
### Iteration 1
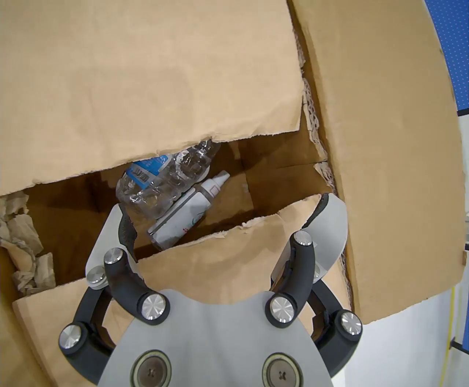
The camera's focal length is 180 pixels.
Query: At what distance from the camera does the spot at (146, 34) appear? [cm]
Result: 25.0
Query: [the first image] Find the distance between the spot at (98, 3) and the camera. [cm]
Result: 22.6

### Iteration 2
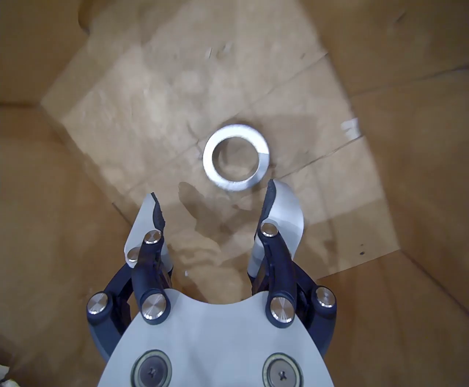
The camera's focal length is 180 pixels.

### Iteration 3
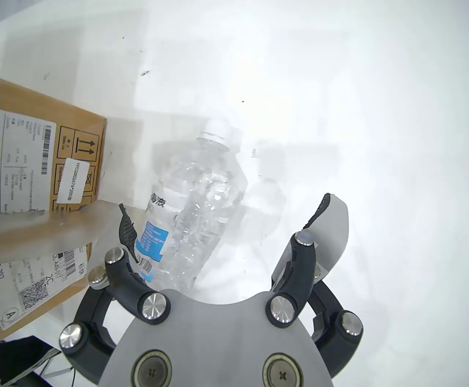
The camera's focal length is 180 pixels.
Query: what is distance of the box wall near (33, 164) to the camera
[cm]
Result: 16.0
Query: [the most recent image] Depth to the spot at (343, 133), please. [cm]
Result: 16.0
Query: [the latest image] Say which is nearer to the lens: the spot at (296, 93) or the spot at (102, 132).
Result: spot at (296, 93)
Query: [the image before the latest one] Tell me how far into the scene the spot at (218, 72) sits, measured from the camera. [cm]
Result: 33.7
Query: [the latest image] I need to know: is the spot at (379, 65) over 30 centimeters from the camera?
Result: no
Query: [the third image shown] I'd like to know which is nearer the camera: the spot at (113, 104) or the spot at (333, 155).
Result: spot at (333, 155)
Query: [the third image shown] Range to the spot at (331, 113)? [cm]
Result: 16.1
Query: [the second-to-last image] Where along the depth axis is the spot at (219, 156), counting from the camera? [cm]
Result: 38.7
